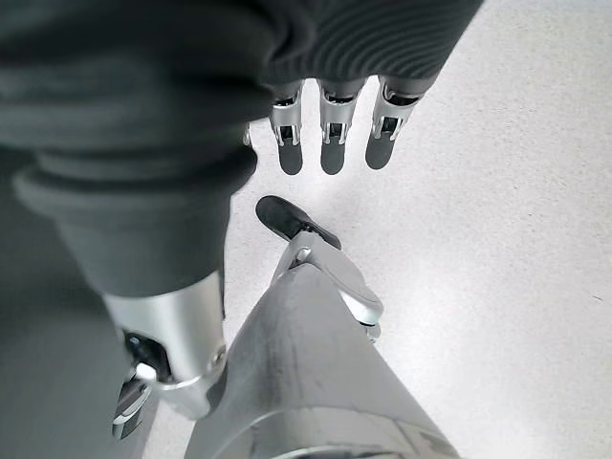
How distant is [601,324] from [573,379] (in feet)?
0.39

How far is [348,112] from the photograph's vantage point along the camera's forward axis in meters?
0.16

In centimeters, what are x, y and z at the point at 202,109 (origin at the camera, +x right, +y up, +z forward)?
(-1.5, 2.3, 5.1)

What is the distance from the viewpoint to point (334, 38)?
2.70 inches

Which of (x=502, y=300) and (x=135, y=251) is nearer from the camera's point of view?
(x=135, y=251)

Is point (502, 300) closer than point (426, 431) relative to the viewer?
No

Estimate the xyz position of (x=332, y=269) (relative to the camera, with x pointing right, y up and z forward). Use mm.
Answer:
(39, -23, 284)

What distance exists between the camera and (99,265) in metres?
0.06

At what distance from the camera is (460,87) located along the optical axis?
21.25 inches

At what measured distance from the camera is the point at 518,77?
1.724 ft

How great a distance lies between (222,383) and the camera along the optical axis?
0.10 m

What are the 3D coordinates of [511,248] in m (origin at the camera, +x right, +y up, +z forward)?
(0.409, -0.007, 0.565)

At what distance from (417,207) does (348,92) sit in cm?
48.8

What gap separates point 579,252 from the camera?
54.9cm

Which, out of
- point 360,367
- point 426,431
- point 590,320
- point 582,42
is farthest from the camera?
point 590,320

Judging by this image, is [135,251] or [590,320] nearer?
[135,251]

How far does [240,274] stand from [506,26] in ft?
2.17

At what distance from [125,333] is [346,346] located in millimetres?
75

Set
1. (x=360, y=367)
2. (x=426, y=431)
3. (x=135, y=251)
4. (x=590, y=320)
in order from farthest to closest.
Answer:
1. (x=590, y=320)
2. (x=360, y=367)
3. (x=426, y=431)
4. (x=135, y=251)

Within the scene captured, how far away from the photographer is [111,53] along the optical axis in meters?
0.04

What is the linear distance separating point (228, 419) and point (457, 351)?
0.64m

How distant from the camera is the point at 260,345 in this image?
4.86 inches
